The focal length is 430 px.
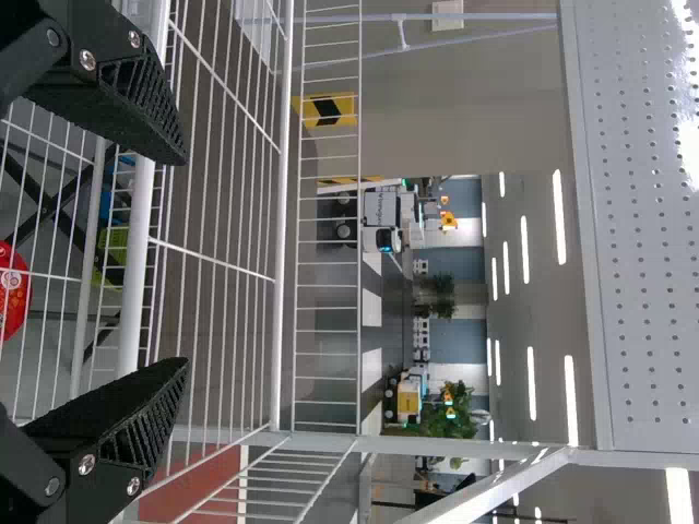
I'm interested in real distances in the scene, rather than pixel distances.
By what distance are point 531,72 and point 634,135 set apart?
122.6 cm

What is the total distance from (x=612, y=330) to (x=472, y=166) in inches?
73.02

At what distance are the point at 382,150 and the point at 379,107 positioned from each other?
37.7 centimetres

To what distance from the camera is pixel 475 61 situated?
5.189 feet

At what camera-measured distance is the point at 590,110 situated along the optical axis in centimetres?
48.8

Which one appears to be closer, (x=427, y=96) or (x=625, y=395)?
(x=625, y=395)

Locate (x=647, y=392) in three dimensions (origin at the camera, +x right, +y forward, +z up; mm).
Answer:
(296, 432, -135)

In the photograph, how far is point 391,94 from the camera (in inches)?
64.84

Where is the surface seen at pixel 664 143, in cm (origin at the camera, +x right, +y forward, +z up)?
(34.3, 47.1, 12.9)

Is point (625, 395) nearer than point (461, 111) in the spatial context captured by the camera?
Yes

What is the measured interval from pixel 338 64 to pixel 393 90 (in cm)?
24.6

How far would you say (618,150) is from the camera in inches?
18.73

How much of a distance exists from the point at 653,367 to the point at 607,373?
45mm

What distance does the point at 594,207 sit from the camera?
18.52 inches

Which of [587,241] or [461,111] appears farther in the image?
[461,111]

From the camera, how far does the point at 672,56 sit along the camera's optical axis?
491 mm

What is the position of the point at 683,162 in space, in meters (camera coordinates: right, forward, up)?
(0.359, 0.466, 0.107)

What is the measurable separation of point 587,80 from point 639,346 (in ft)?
0.999

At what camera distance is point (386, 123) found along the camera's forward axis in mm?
1768

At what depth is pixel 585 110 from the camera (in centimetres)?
48.9

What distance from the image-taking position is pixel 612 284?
1.489 ft
